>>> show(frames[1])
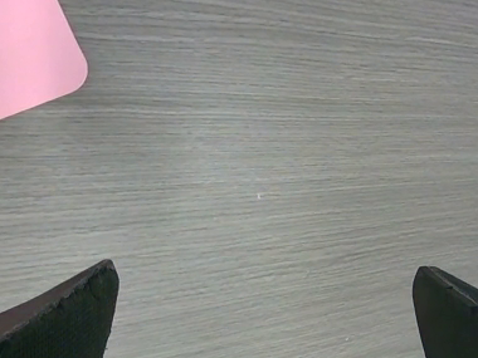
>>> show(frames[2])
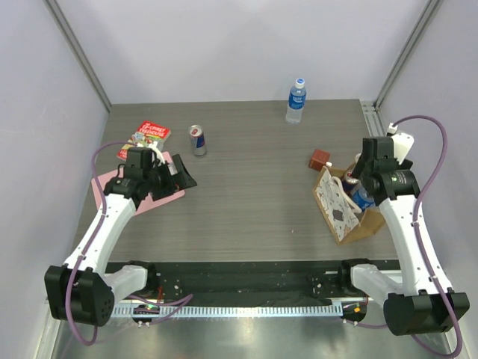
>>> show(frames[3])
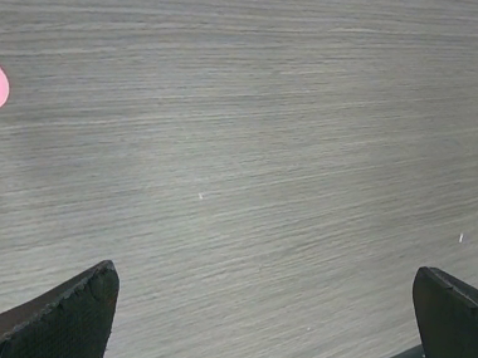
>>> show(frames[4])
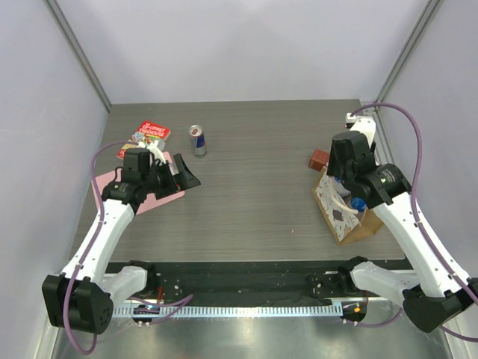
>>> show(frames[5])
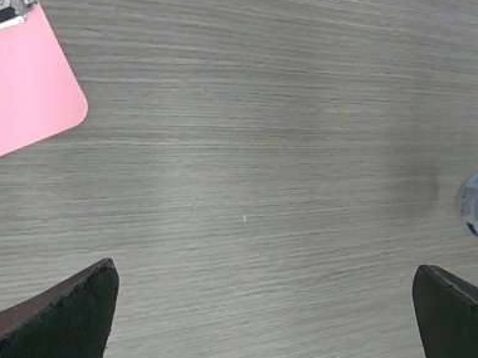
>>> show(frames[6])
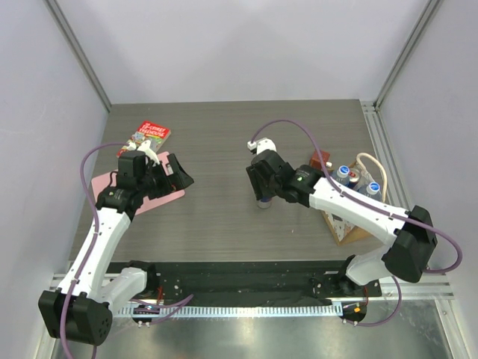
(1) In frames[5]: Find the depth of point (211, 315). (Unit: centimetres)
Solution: 33.0 centimetres
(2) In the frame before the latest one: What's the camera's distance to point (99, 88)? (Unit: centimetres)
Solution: 29.3 centimetres
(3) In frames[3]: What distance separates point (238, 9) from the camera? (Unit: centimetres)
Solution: 31.3 centimetres
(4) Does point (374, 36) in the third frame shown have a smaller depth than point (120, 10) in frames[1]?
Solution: no
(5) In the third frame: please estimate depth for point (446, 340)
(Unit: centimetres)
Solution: 11.6 centimetres
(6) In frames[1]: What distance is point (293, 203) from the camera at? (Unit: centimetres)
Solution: 31.9 centimetres
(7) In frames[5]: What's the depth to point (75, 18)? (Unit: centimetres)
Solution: 28.6 centimetres
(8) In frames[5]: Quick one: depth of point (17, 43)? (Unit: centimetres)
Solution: 27.3 centimetres
